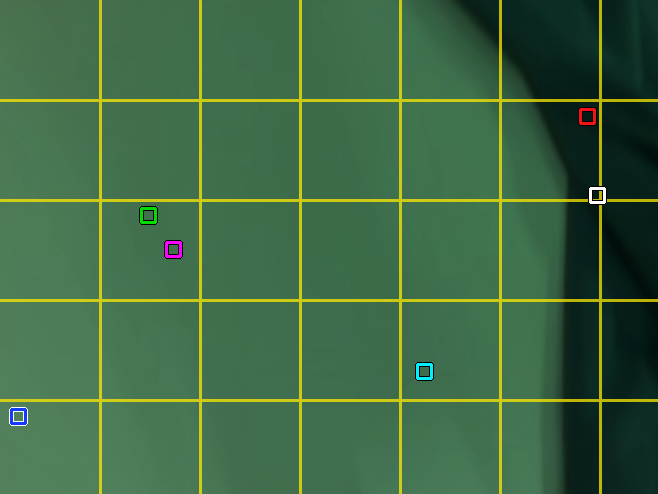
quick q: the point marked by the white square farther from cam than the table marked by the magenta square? Yes
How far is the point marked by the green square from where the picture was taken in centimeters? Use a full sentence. Measured from the camera, the point marked by the green square is 22.3 centimetres away.
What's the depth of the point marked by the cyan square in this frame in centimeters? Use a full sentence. The point marked by the cyan square appears at a camera distance of 24.5 centimetres.
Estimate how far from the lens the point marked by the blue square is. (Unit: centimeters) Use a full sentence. The camera sees the point marked by the blue square at a depth of 19.2 centimetres.
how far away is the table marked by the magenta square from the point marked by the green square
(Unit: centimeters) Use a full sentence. The vector from the point marked by the green square to the table marked by the magenta square has a length of 1.0 centimetres.
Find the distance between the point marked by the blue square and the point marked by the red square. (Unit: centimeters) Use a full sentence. A straight line from the point marked by the blue square to the point marked by the red square would be 21.8 centimetres long.
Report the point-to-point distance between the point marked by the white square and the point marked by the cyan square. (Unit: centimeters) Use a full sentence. Taking depth into account, the point marked by the white square and the point marked by the cyan square are 10.2 centimetres apart.
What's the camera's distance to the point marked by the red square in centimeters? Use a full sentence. The distance from the camera to the point marked by the red square is 31.5 centimetres.
